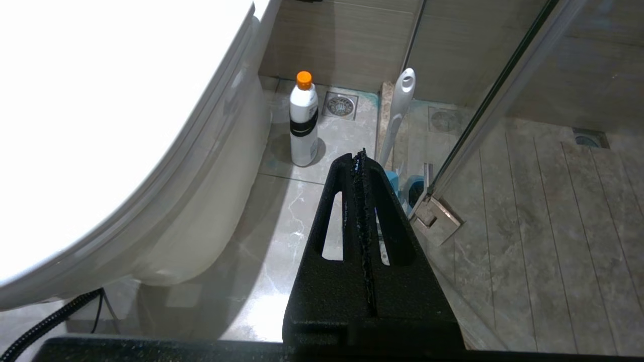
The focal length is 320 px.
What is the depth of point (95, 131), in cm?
35.2
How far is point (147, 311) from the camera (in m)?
0.65
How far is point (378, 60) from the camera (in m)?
0.89
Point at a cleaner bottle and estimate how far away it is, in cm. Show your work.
Pixel: (303, 120)
Opposite edges: (289, 118), (317, 118)
Span in the image = 317 - 289 = 28 px
Real span ≈ 6.4 cm
Depth = focal length * real span / span in the image = 320 * 6.4 / 28 = 73.1 cm
